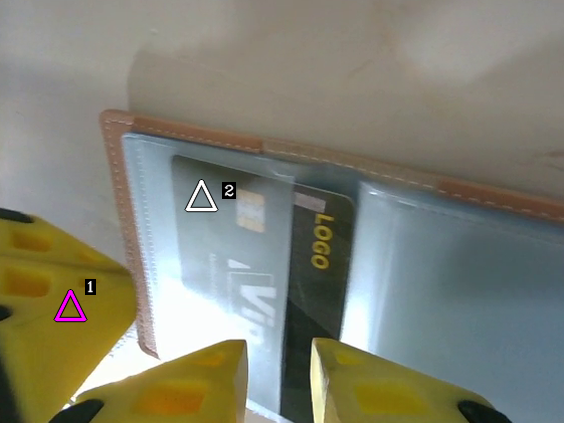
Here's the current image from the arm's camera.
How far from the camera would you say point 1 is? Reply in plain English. The range from the camera to point 1 is 0.094 metres.
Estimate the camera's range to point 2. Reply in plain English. The camera depth at point 2 is 0.114 metres.
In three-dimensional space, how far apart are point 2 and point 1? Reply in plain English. Point 2 and point 1 are 0.044 metres apart.
